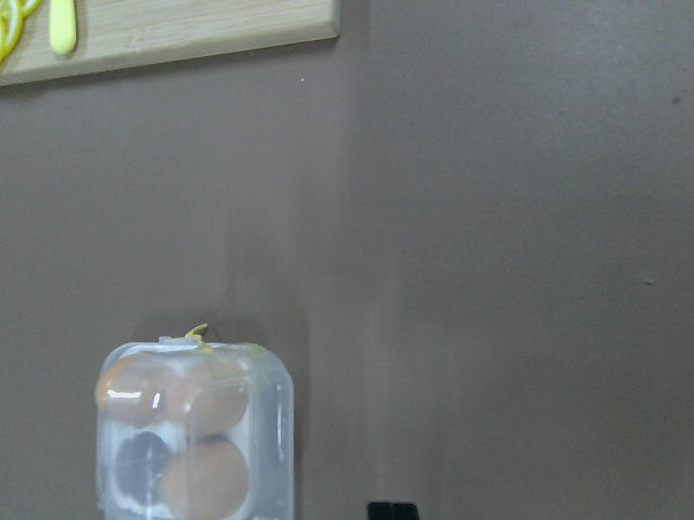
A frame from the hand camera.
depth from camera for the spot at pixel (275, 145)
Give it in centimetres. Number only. 32.7
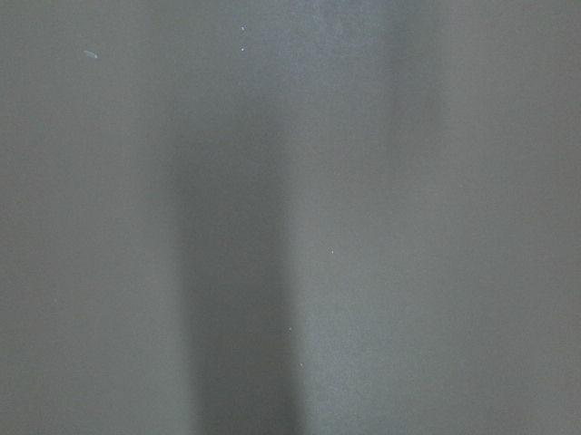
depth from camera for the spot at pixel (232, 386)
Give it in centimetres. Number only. 36.8
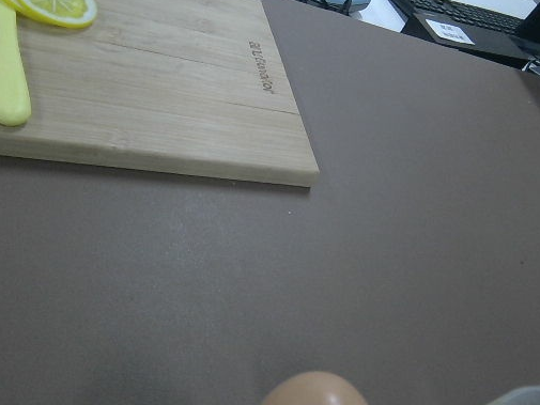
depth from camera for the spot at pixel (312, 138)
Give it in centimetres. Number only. 41.5
